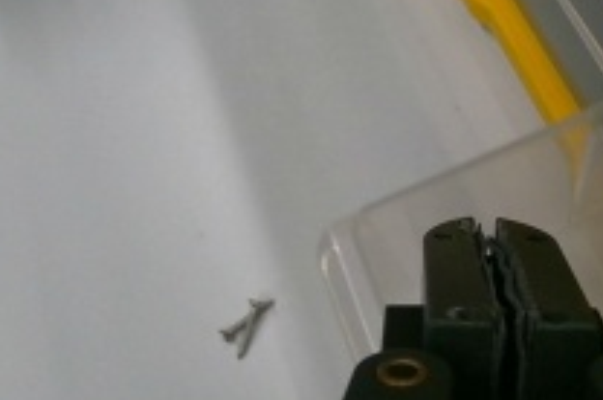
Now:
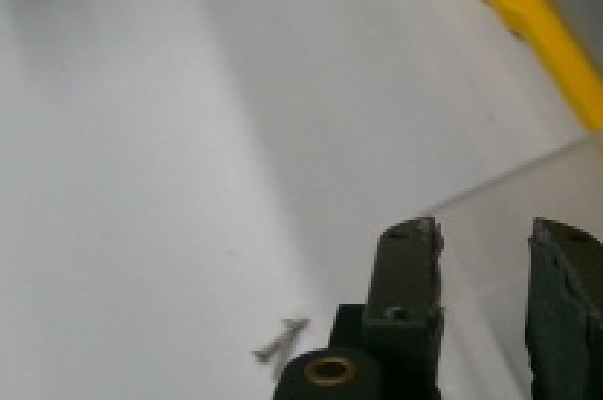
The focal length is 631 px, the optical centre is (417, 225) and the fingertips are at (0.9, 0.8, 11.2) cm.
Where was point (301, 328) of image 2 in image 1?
[267, 309]
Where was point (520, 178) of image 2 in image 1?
[481, 167]
